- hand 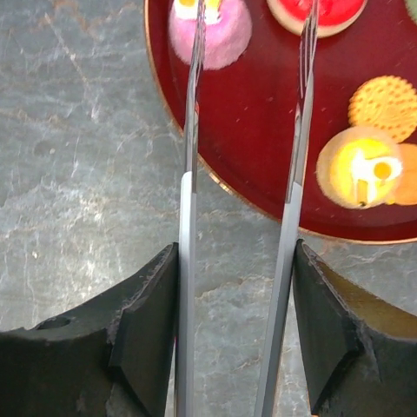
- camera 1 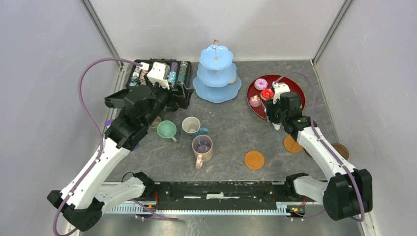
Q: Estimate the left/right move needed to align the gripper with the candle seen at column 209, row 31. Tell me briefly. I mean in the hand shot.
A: Approximately 1.8 centimetres to the left.
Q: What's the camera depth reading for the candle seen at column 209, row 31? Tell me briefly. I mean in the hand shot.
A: It's 23.6 centimetres away.
